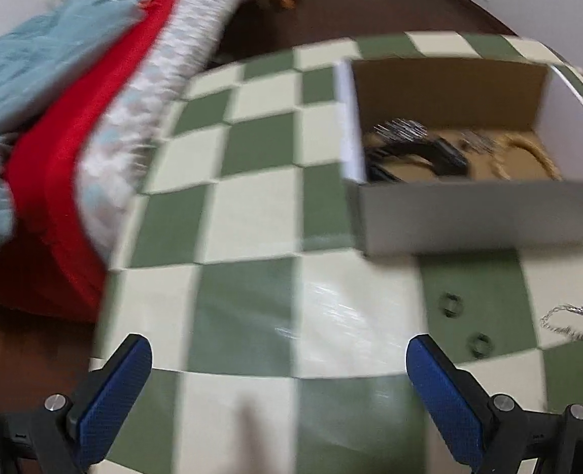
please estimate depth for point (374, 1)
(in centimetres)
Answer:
143.3 centimeters
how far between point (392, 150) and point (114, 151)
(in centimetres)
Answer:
31.3 centimeters
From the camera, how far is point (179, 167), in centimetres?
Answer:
28.3 centimeters
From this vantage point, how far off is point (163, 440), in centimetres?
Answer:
15.6 centimeters
